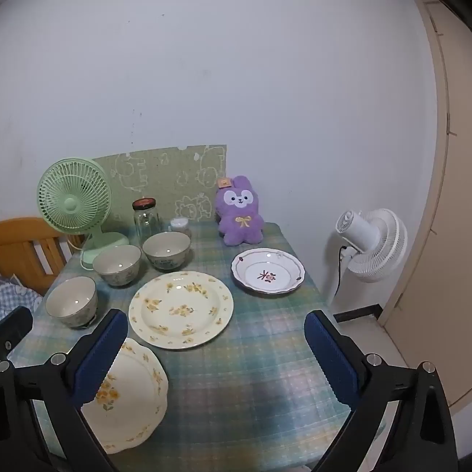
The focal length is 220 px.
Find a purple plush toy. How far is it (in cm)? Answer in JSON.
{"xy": [236, 202], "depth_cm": 65.1}
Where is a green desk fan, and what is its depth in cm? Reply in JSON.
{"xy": [74, 195], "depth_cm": 45.6}
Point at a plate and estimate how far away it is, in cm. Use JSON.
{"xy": [179, 310], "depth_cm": 44.4}
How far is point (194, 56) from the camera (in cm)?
49.1
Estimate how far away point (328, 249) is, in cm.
89.2
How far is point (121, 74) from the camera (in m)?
0.493
